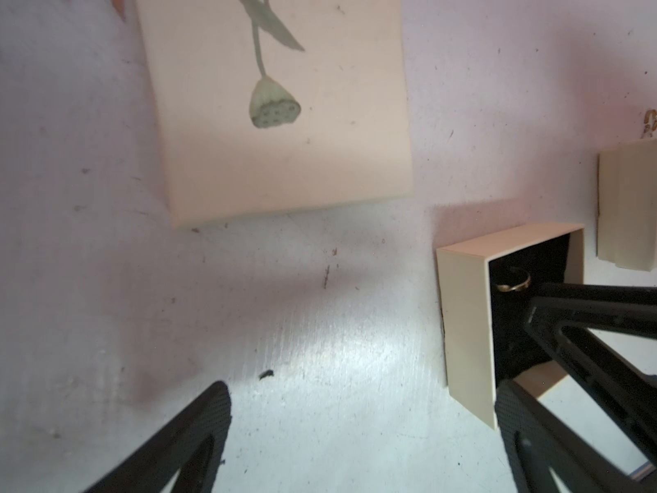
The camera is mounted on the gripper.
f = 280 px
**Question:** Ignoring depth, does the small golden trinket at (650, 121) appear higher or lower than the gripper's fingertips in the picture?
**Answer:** higher

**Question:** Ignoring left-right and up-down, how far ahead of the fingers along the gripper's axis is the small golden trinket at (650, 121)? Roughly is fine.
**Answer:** 21 cm

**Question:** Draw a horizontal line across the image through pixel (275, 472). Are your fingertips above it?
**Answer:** yep

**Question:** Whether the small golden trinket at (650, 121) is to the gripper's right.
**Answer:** yep

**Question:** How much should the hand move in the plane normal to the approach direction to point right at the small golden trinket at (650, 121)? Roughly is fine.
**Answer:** right 26 cm and up 7 cm

